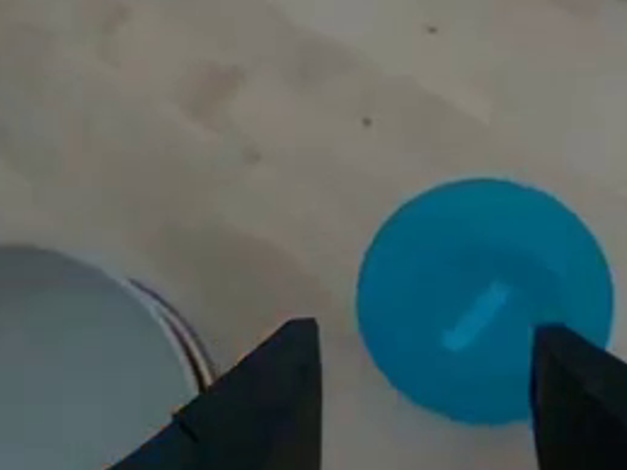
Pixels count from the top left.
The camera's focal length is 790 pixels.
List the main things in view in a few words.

Blue round object, greyish round object, gripper fingers

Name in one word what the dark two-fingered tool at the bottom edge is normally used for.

Gripping

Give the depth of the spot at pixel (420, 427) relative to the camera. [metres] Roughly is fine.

0.40

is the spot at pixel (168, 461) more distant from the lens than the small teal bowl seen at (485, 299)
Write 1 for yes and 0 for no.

0

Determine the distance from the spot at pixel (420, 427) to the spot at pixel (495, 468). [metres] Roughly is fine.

0.04

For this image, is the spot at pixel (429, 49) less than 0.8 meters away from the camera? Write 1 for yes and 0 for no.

1

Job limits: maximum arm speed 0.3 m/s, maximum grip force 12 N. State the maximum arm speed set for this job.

0.3 m/s

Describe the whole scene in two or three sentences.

A wrist camera looks down at a pale, blotchy surface with a few small dark specks. A round blue object sits to the right, and part of a round greyish object is visible at the lower left. Two dark gripper fingers reach in from the bottom edge.

